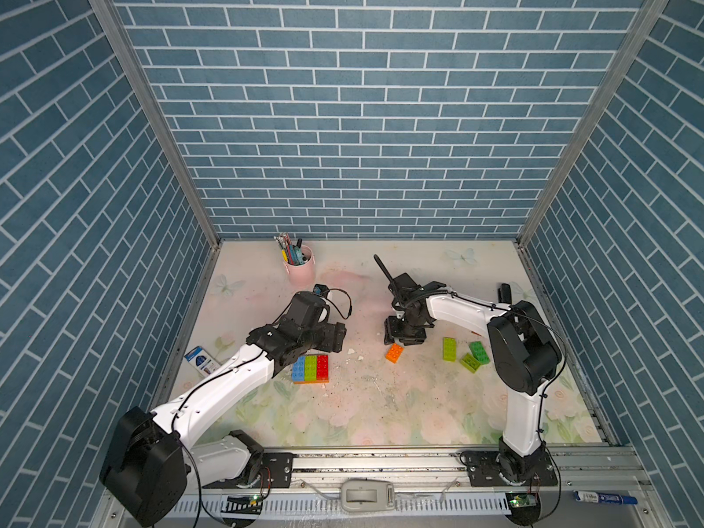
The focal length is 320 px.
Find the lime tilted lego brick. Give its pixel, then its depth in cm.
(468, 361), 91.0 cm
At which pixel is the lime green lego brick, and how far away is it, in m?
(310, 362), 0.885 m
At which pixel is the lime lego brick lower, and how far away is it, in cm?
(449, 344), 95.1 cm
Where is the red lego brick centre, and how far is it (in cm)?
(324, 369), 87.5 cm
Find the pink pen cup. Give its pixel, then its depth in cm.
(302, 275), 106.4 cm
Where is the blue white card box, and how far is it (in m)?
(204, 364), 0.906 m
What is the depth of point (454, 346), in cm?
95.7
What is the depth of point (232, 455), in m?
0.59
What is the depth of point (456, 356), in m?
0.94
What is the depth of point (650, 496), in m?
0.73
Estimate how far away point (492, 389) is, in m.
0.89
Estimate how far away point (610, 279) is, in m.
0.85
